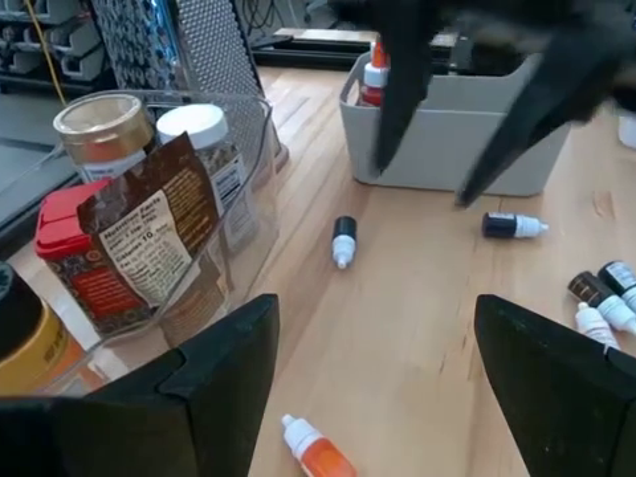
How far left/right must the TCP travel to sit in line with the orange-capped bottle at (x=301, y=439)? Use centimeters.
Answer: left by 3.1 cm
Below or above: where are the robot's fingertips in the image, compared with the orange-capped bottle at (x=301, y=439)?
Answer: above
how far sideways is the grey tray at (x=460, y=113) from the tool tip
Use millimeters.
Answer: right by 77 mm
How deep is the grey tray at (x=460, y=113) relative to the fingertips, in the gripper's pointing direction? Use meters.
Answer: 0.233 m
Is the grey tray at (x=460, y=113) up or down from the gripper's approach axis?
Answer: up
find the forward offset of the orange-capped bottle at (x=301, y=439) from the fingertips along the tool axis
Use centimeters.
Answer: 7.5 cm
